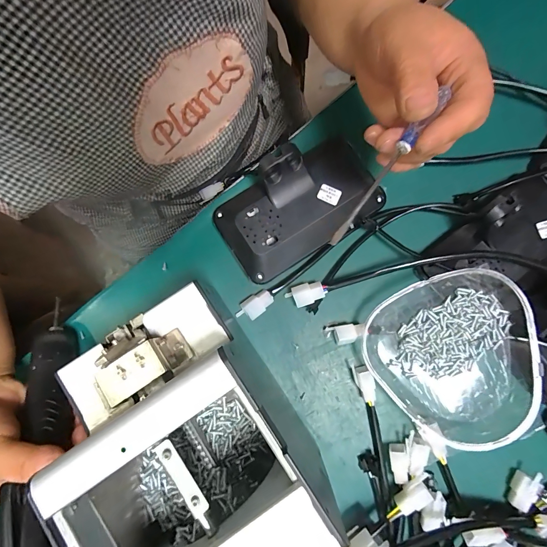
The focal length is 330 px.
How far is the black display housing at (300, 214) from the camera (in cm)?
31.7
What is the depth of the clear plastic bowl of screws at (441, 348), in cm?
28.9
